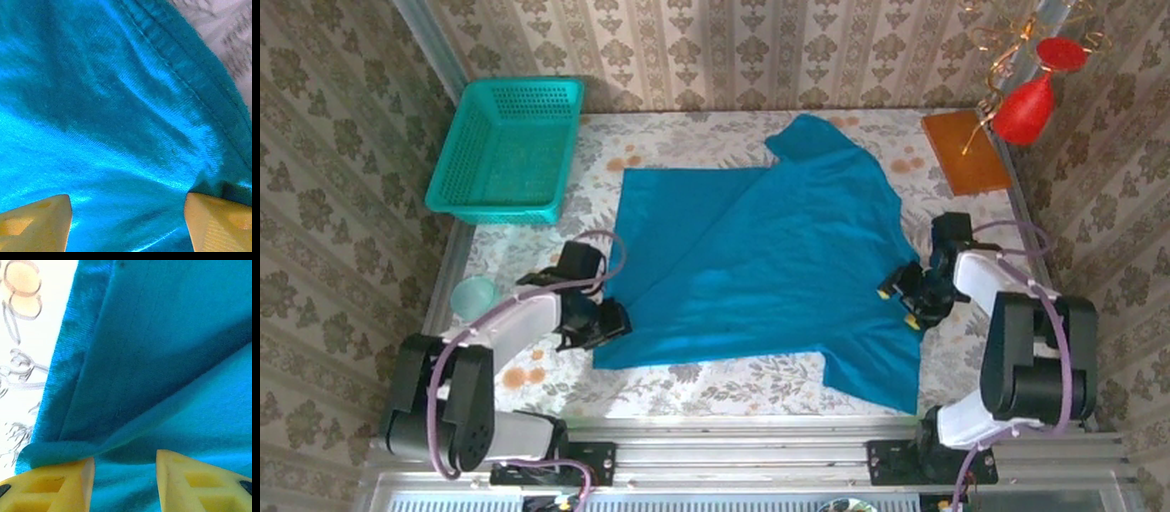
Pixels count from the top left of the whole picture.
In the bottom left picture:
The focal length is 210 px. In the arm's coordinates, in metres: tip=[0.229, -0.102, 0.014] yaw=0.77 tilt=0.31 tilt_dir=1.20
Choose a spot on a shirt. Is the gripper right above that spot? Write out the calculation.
Shirt: at (171, 354)
Going straight down, the gripper lands at: (123, 458)
Error right in the image ≈ 0.020 m
Error up in the image ≈ 0.048 m
Image right, in the arm's axes = (cos(yaw), sin(yaw)) = (cos(0.77), sin(0.77)) = (0.718, 0.696)
Image up, in the arm's axes = (-sin(yaw), cos(yaw)) = (-0.696, 0.718)
Move = error right × image right + error up × image up = 0.020 × (0.718, 0.696) + 0.048 × (-0.696, 0.718) = (-0.019, 0.048) m
Goal = tip + move = (0.229, -0.102) + (-0.019, 0.048) = (0.210, -0.054) m
Length of the move = √((-0.019)² + 0.048²) = 0.052 m
Lined up (within 0.02 m)? 0.052 ≥ 0.02, so no
